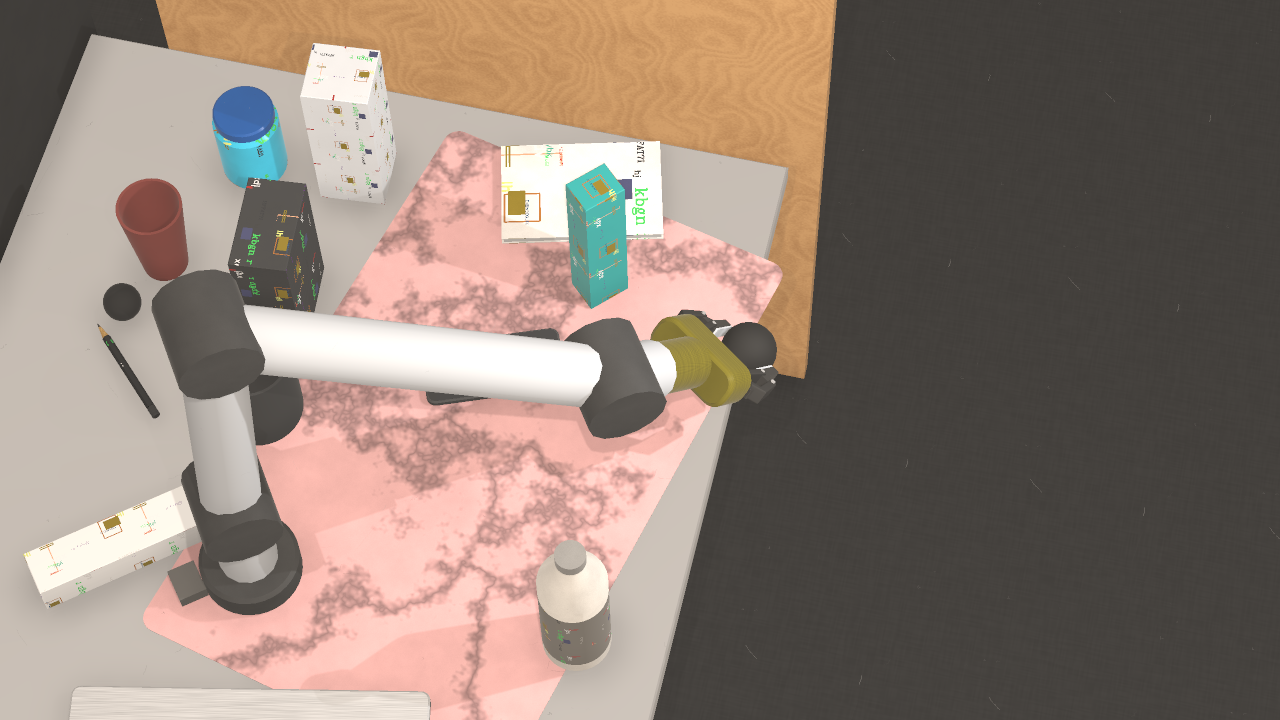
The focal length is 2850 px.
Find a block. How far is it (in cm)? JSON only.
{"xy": [187, 583], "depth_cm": 283.0}
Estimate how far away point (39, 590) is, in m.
2.802
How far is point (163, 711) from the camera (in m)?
2.768
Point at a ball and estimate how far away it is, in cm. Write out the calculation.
Position in the image: (751, 344)
Opposite edges: (735, 326), (772, 363)
Apparent size = √((772 - 735)² + (363 - 326)²) = 52 px
Physical size ≈ 5.3 cm
Distance = focal length · physical size / apparent size = 2850 · 5.3 / 52 = 290.5 cm
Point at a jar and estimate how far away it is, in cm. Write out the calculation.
Position in the image: (249, 135)
Opposite edges: (217, 143), (280, 127)
Apparent size = √((280 - 217)² + (143 - 127)²) = 65 px
Physical size ≈ 6.8 cm
Distance = focal length · physical size / apparent size = 2850 · 6.8 / 65 = 298.2 cm
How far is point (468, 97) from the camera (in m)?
3.458
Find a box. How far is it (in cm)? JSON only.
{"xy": [277, 247], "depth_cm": 283.6}
